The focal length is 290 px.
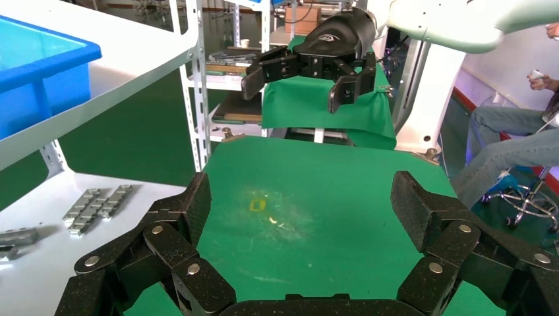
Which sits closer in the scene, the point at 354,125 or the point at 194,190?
the point at 194,190

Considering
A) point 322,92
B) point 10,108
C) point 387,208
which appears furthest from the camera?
point 322,92

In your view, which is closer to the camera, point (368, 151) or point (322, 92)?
point (368, 151)

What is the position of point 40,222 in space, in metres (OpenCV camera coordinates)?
(-0.564, 0.145, 0.669)

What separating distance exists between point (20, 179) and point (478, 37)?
2581 millimetres

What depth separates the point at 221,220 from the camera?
1.811 ft

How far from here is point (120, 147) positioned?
2.229 m

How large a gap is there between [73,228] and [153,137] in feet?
6.098

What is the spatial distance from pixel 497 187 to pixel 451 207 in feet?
8.148

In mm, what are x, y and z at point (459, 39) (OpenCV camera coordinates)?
(321, -219, 510)

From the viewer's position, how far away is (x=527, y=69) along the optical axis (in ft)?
8.587

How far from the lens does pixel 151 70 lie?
0.425 m

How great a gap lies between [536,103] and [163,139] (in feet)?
10.499

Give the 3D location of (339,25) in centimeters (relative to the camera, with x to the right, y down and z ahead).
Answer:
(7.6, -17.5, 36.7)

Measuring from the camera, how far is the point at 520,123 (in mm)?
1813

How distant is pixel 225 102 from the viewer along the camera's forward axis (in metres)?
2.039

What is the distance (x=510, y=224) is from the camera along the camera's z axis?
74.58 inches

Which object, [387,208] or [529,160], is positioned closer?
[387,208]

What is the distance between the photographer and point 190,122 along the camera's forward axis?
1.733 metres

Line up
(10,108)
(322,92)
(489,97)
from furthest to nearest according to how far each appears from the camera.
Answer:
1. (489,97)
2. (322,92)
3. (10,108)

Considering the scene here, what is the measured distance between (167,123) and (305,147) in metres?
2.140

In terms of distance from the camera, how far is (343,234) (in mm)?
542

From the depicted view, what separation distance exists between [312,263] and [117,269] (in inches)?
16.79
